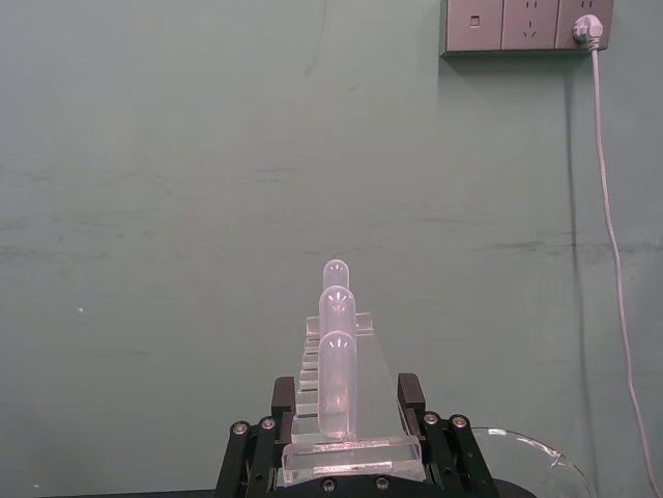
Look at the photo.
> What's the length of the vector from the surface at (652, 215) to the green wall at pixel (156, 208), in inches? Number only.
34
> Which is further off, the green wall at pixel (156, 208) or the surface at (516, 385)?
surface at (516, 385)
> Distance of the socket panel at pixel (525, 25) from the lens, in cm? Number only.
62
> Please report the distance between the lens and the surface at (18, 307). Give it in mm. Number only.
712
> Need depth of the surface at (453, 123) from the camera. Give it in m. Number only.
0.67
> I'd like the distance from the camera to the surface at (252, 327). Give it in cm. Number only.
74
